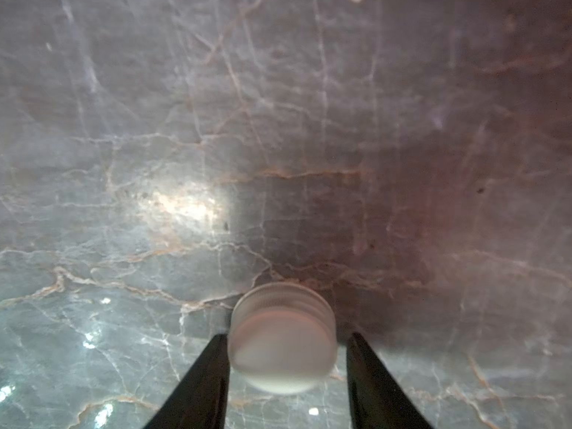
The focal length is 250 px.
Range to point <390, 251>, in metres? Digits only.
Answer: 0.09
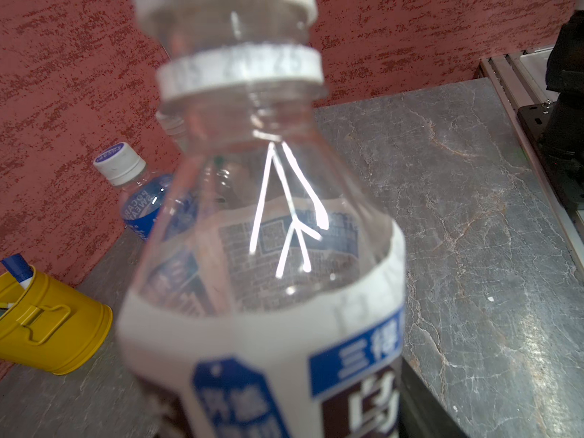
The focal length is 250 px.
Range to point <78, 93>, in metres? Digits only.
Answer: 0.51
